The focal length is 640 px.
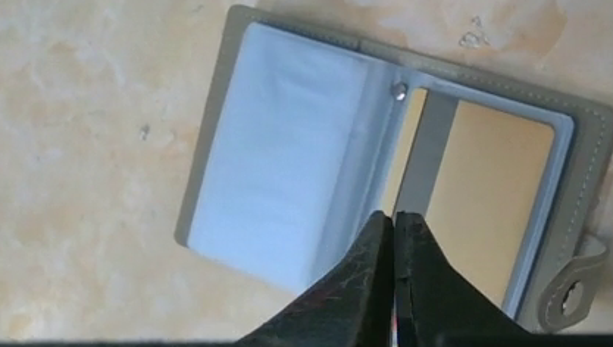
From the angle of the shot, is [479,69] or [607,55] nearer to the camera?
[607,55]

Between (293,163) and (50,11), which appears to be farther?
(50,11)

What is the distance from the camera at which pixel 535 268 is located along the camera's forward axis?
20.3cm

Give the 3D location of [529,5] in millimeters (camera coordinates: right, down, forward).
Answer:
(78, -59, 209)

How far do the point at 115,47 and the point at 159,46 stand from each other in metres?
0.032

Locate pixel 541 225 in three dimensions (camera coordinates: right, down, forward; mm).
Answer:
(76, 17, 199)

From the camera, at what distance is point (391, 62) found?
0.760ft

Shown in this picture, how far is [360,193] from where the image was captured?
0.778 feet

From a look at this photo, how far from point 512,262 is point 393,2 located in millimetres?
109

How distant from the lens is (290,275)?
9.87 inches

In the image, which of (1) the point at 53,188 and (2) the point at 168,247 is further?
(1) the point at 53,188

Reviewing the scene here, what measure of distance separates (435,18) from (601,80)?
0.066 m

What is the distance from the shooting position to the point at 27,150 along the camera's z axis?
37.8 cm

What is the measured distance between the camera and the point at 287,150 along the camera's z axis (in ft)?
0.813

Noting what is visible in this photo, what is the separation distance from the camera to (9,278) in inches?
15.20

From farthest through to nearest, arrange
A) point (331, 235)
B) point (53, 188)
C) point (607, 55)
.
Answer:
point (53, 188) > point (331, 235) > point (607, 55)

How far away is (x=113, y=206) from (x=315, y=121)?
0.456 feet

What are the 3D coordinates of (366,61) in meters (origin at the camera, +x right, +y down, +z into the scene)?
(0.023, -0.041, 0.232)

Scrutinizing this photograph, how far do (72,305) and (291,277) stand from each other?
0.511ft

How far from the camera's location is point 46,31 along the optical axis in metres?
0.371

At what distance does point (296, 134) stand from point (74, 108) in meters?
0.161

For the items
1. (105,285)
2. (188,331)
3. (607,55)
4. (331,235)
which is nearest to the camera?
(607,55)

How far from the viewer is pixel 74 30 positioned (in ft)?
1.169
